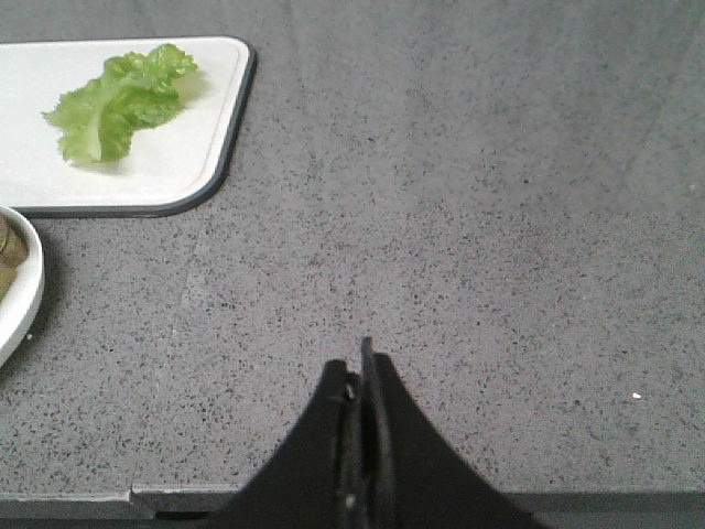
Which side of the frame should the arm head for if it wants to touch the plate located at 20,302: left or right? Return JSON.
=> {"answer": "left"}
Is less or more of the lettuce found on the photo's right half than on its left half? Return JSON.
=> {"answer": "less"}
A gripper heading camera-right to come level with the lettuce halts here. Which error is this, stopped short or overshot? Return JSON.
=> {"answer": "overshot"}
